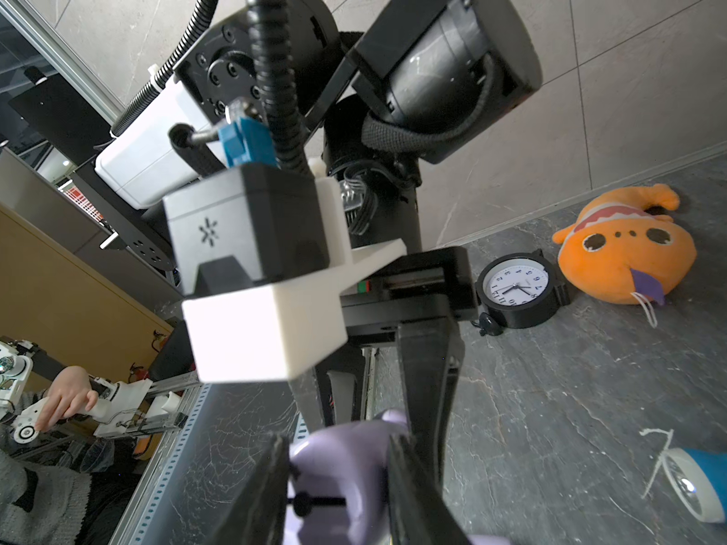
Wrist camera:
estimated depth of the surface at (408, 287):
14.0 cm
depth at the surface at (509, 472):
35.3 cm
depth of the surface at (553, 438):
35.3 cm
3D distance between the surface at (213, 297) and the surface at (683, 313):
49.5 cm
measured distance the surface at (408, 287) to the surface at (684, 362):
37.9 cm
